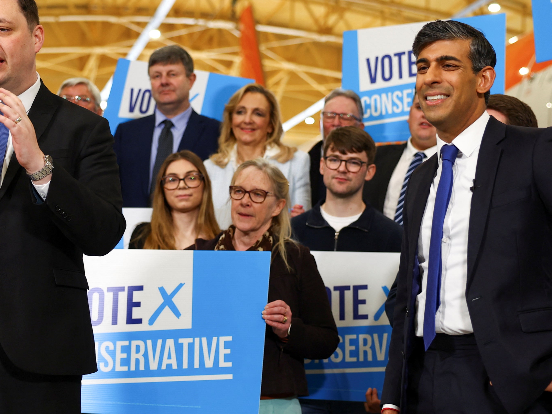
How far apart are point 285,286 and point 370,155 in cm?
91

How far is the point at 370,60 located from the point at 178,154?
5.93ft

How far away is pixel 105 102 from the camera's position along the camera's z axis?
15.0m

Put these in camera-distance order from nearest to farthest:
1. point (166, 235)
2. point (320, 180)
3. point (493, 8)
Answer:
point (166, 235), point (320, 180), point (493, 8)

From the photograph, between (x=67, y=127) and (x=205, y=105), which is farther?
(x=205, y=105)

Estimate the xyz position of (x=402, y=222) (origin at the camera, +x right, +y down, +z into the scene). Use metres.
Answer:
(0.50, 0.06, 3.14)

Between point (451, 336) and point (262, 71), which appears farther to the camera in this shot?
point (262, 71)

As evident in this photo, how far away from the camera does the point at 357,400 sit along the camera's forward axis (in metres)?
2.99

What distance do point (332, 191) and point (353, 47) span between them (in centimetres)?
165

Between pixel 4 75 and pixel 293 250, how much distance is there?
1367 mm

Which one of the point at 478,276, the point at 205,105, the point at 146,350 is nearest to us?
the point at 478,276

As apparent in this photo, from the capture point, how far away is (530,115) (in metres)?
2.70

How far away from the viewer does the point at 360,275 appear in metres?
3.11

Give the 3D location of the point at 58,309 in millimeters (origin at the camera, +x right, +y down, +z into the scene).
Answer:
(-489, 230, 1751)

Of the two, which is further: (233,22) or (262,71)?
(233,22)

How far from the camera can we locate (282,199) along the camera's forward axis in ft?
9.90

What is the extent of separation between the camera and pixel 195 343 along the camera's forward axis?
8.29ft

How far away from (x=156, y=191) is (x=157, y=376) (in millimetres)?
978

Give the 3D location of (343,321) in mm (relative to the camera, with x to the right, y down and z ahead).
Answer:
(269, 455, 3108)

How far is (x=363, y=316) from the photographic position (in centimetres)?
310

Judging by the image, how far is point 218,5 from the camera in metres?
15.0

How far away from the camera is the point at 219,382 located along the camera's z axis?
2495 mm

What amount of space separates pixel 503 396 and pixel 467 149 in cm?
61
